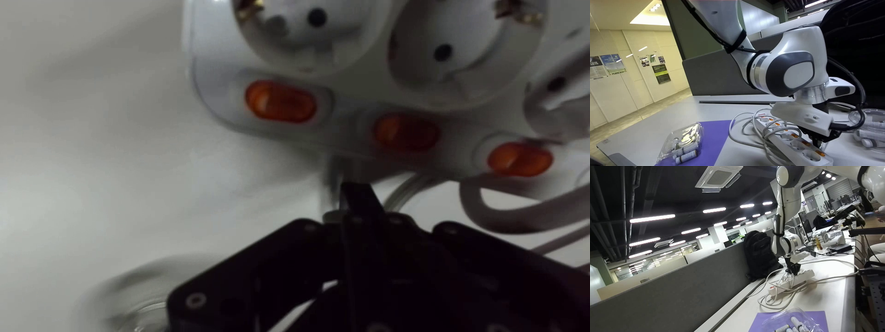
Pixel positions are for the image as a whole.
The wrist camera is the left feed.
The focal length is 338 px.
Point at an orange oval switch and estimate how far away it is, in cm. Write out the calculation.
Position in the image: (280, 101)
Opposite edges: (276, 120), (285, 83)
Apparent size = √((285 - 276)² + (120 - 83)²) = 38 px
True size ≈ 1.3 cm
Depth = focal length × true size / apparent size = 338 × 1.3 / 38 = 11.6 cm
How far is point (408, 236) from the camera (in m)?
0.114
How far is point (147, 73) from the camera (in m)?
0.154
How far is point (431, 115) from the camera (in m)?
0.112
